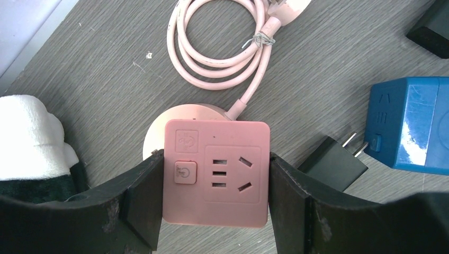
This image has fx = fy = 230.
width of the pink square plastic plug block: 5.6 centimetres.
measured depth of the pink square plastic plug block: 12.4 centimetres.
